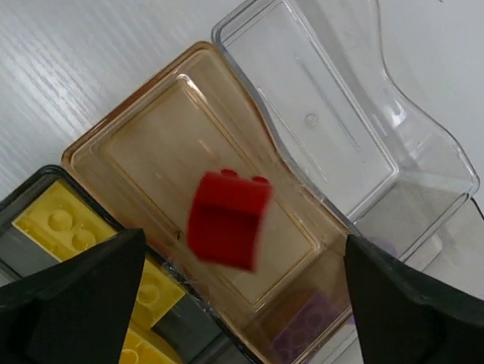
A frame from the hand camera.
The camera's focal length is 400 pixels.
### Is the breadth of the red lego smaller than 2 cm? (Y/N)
N

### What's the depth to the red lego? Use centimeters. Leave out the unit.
21.3

